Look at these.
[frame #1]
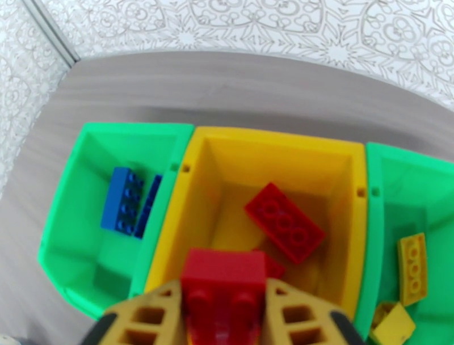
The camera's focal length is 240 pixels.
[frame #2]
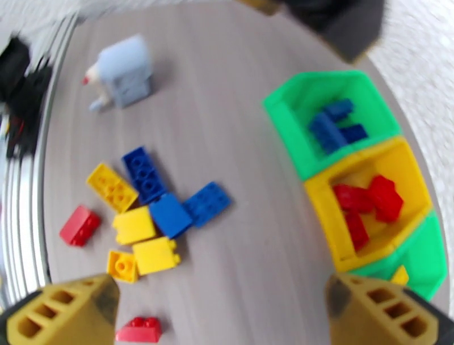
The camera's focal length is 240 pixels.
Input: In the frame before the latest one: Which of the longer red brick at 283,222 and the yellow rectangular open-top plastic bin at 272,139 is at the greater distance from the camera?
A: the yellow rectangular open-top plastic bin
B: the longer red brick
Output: B
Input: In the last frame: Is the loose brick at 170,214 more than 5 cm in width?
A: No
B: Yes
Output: A
